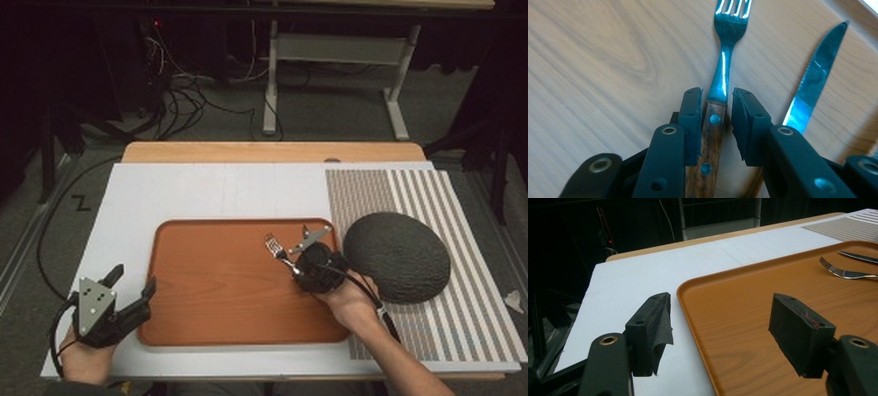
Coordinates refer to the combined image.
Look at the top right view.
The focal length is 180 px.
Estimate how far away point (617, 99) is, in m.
0.11
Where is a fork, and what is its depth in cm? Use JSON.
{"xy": [728, 45], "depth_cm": 12.0}
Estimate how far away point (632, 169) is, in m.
0.06
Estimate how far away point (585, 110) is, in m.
0.10
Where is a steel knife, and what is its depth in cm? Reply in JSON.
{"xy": [813, 82], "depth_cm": 11.9}
